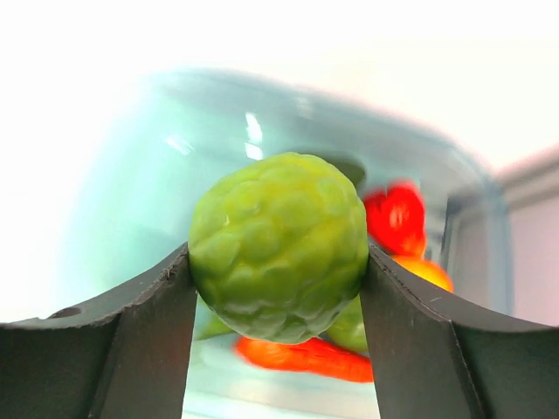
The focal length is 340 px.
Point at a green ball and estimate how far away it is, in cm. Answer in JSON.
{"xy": [278, 244], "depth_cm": 10.5}
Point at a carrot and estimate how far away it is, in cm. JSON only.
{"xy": [319, 357], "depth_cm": 27.9}
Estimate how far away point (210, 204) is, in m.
0.117
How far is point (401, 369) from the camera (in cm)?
9.0
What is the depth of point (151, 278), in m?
0.100
